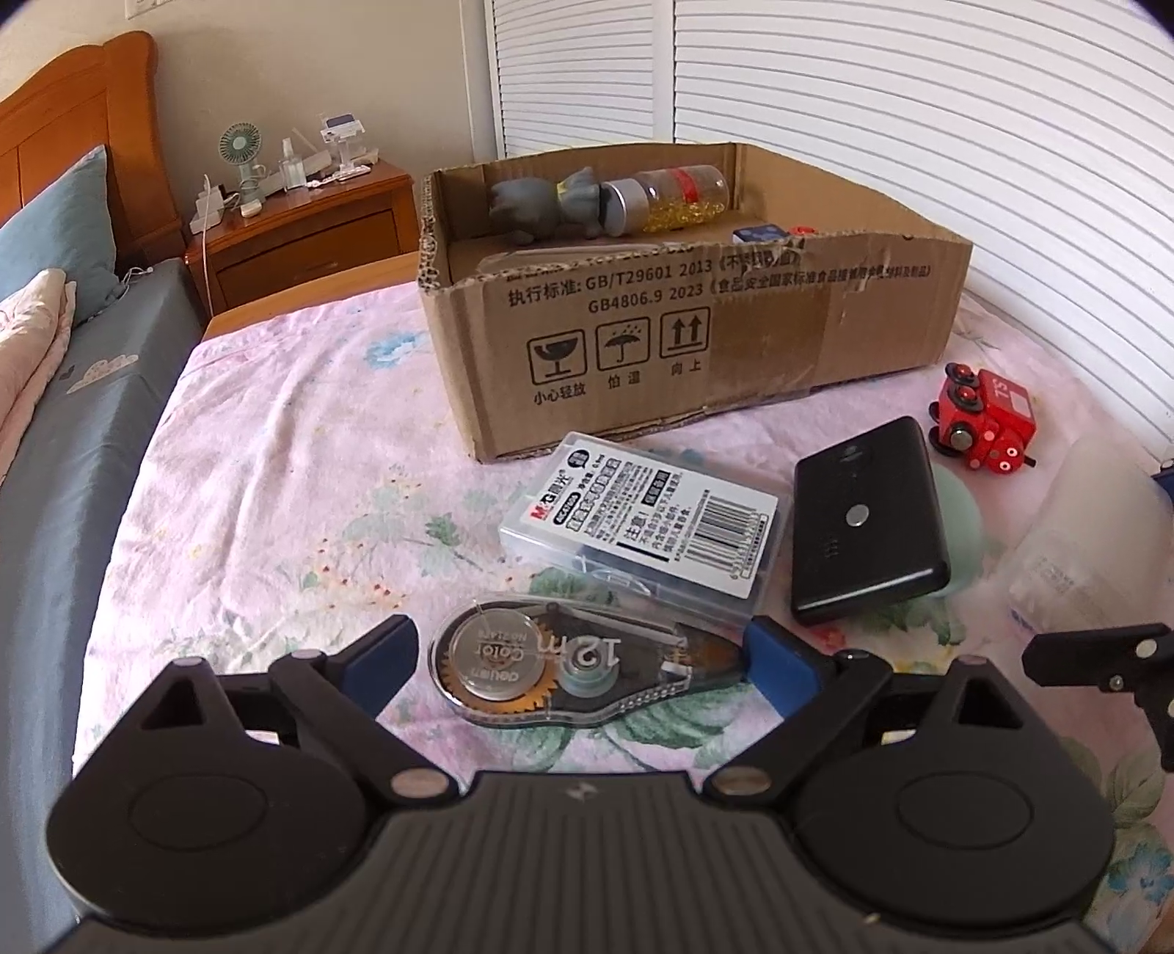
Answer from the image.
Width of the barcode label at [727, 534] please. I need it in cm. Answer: 2
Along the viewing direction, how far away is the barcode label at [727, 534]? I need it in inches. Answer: 7
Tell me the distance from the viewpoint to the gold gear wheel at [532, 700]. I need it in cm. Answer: 14
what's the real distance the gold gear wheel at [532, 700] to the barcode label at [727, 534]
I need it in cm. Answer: 8
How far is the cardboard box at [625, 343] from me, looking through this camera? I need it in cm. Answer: 19
